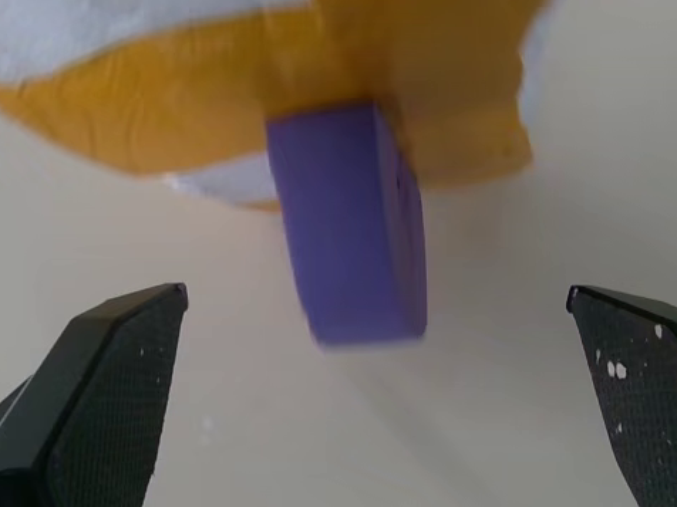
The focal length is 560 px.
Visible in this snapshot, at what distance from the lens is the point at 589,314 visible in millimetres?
97

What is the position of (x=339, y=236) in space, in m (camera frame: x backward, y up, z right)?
(-0.105, 0.003, 0.000)

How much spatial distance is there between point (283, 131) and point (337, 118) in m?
0.010

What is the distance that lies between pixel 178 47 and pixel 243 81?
0.040 feet

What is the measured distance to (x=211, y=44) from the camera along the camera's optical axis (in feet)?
0.261

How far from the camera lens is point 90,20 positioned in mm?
80

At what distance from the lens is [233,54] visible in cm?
8.2

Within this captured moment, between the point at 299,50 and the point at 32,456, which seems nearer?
the point at 32,456

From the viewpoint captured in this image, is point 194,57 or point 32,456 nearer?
point 32,456

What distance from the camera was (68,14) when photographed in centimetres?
8.0

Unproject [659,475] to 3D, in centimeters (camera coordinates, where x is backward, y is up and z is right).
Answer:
(-7.8, -3.1, 4.4)

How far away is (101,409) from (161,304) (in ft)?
0.081

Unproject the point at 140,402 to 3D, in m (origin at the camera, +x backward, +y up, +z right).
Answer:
(-0.079, -0.021, -0.028)

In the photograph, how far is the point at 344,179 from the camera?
10.2 centimetres

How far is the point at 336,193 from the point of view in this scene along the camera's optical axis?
103 millimetres

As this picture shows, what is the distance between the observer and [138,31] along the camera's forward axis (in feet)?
0.256

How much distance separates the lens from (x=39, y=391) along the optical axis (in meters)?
0.064

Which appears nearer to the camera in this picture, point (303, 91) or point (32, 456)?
point (32, 456)

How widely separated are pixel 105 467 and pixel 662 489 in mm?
74

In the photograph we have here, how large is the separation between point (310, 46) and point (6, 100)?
53mm
